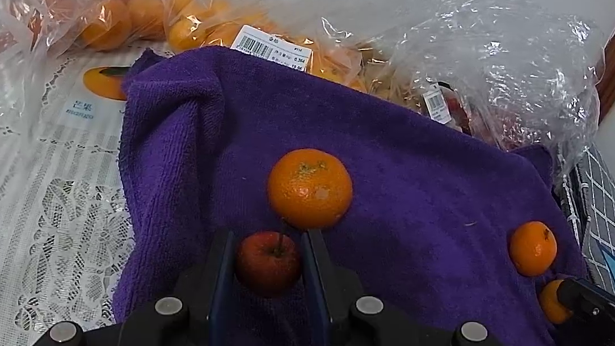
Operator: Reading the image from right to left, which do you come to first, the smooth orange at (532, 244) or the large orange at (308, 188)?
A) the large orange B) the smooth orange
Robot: B) the smooth orange
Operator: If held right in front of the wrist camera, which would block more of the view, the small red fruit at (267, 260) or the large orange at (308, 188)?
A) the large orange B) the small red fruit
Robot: A) the large orange
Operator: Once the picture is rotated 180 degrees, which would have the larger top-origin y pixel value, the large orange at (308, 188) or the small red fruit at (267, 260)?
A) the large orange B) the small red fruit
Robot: A) the large orange
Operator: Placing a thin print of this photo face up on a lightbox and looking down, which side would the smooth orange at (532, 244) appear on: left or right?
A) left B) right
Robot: B) right
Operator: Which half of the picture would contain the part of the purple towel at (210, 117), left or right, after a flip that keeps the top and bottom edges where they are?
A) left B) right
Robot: B) right
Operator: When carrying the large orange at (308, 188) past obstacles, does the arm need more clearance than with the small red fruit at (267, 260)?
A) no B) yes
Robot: B) yes
